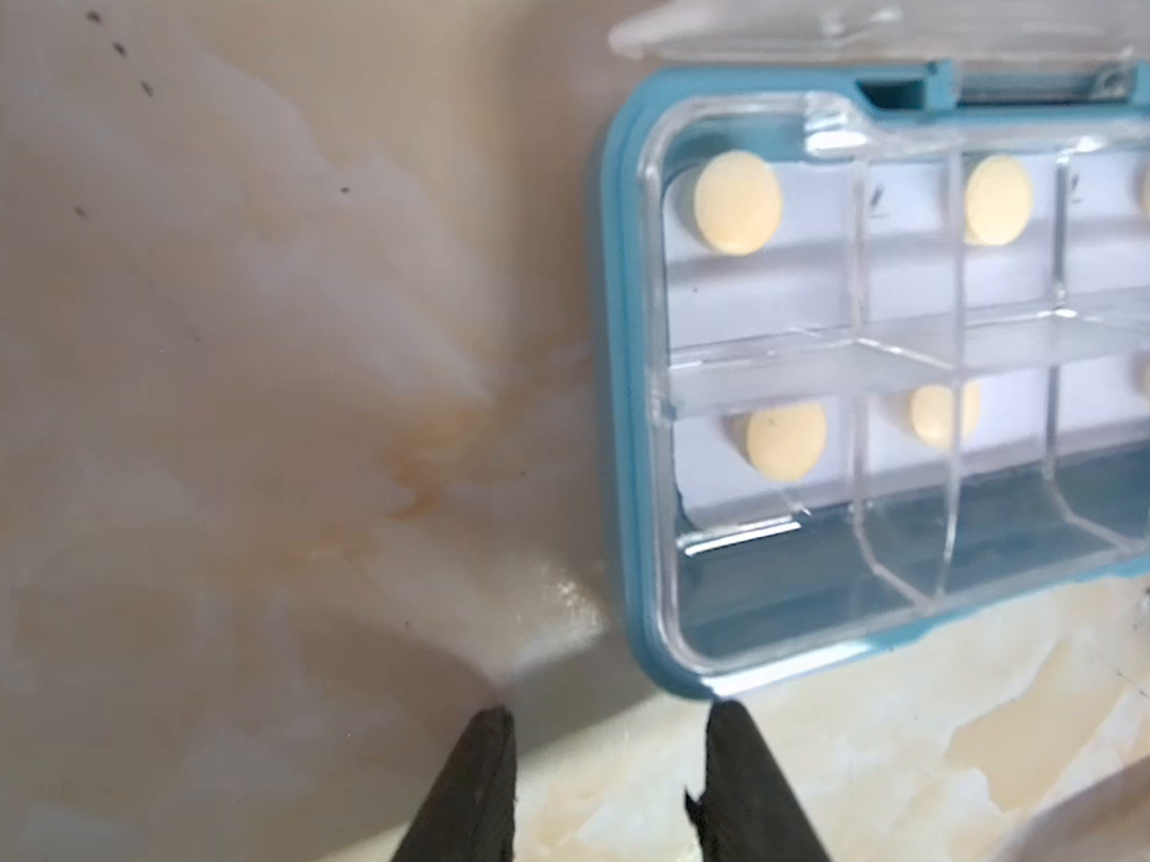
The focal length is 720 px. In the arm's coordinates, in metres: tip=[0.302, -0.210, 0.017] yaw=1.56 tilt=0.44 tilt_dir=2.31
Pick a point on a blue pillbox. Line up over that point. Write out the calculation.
Blue pillbox: at (966, 382)
Spot straight below the gripper: (581, 732)
Offset right in the image ≈ 0.054 m
Offset up in the image ≈ 0.045 m
Image right, in the arm's axes = (cos(yaw), sin(yaw)) = (cos(1.56), sin(1.56)) = (0.011, 1.000)
Image up, in the arm's axes = (-sin(yaw), cos(yaw)) = (-1.000, 0.011)
Move = offset right × image right + offset up × image up = 0.054 × (0.011, 1.000) + 0.045 × (-1.000, 0.011) = (-0.044, 0.054) m
Goal = tip + move = (0.302, -0.210) + (-0.044, 0.054) = (0.258, -0.156) m
Distance to move = √((-0.044)² + 0.054²) = 0.070 m
Lined up to begin with (within 0.02 m)? 0.070 ≥ 0.02, so no
